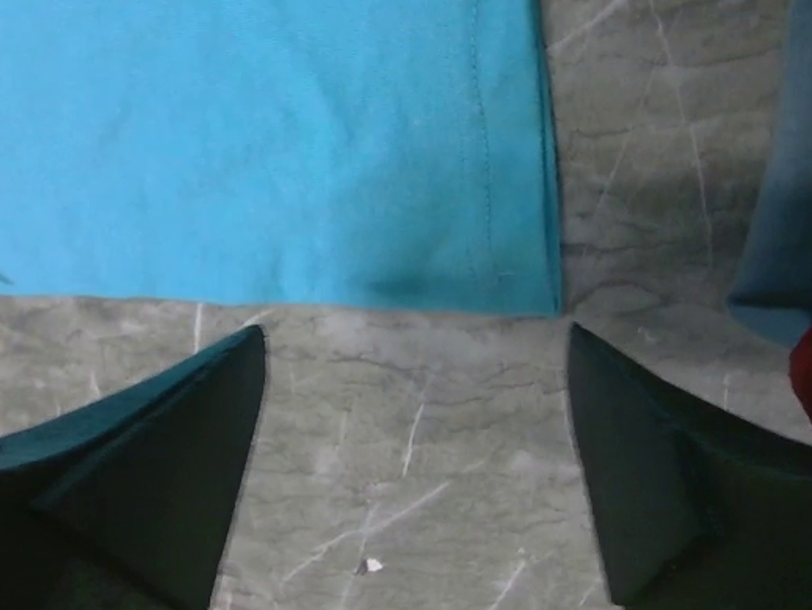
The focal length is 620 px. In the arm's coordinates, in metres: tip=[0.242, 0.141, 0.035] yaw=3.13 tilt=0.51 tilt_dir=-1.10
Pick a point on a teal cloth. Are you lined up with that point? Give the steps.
Teal cloth: pixel (220, 98)
Going straight down, the gripper lands at: (439, 298)
Gap right in the picture ≈ -0.059 m
Gap up in the picture ≈ 0.051 m
Picture right, in the arm's axes = (cos(yaw), sin(yaw)) = (cos(3.13), sin(3.13)) = (-1.000, 0.012)
Picture up, in the arm's axes = (-sin(yaw), cos(yaw)) = (-0.012, -1.000)
Move = gap right × picture right + gap up × picture up = -0.059 × (-1.000, 0.012) + 0.051 × (-0.012, -1.000) = (0.058, -0.052) m
Goal = tip + move = (0.242, 0.141) + (0.058, -0.052) = (0.300, 0.089) m
Distance to move = √(0.058² + (-0.052)²) = 0.078 m
Lined up (within 0.02 m)? 0.078 ≥ 0.02, so no
